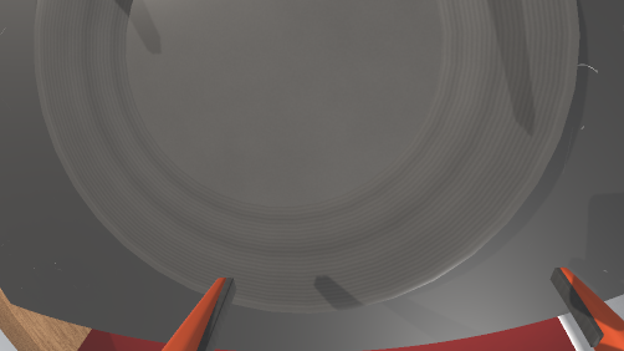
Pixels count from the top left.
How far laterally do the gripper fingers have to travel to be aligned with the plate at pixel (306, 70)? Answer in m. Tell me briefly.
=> 0.030 metres to the left.
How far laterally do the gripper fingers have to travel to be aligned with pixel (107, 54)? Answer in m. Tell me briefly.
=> 0.110 metres to the left.
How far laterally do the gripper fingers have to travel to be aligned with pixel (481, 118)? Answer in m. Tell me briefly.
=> 0.027 metres to the right.
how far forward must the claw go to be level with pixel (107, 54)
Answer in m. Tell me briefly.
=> 0.035 metres or so.
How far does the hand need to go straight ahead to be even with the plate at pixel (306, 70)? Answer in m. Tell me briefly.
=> 0.037 metres ahead.
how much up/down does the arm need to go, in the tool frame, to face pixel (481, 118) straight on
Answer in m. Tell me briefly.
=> Around 0.044 metres up, I think.
